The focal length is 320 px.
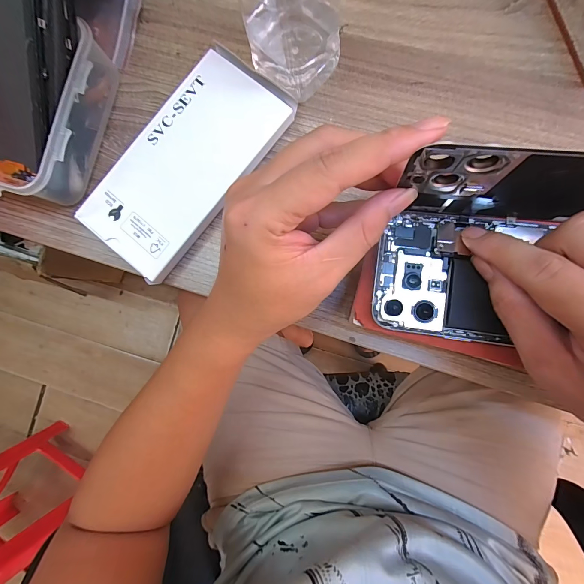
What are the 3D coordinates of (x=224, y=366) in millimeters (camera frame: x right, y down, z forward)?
(-48, 52, 223)

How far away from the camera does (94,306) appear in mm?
1035

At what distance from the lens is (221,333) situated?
206 mm

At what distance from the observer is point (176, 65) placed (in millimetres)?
275

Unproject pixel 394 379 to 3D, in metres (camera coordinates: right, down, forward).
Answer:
(0.173, 0.148, 0.536)

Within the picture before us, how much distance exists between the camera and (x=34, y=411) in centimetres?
104.1

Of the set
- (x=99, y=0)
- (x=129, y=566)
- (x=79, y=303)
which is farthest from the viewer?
(x=79, y=303)

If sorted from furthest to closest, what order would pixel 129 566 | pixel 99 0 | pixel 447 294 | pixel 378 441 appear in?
1. pixel 378 441
2. pixel 99 0
3. pixel 129 566
4. pixel 447 294

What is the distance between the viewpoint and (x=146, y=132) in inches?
10.09

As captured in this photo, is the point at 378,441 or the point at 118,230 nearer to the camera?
the point at 118,230

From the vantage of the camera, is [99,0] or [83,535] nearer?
[83,535]

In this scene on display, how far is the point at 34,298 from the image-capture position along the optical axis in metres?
1.08

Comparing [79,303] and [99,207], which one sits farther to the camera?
[79,303]

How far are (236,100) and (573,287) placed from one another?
0.826 feet

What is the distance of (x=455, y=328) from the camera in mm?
201

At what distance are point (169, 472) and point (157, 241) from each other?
0.19 meters

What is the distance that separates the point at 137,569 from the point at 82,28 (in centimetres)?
41.1

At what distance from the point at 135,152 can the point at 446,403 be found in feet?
1.44

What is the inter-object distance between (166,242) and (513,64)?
0.30 metres

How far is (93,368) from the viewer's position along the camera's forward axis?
1.04 m

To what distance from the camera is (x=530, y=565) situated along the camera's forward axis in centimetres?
34.4

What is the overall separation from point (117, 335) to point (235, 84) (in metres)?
0.99

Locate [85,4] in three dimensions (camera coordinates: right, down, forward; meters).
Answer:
(-0.180, -0.250, 0.277)
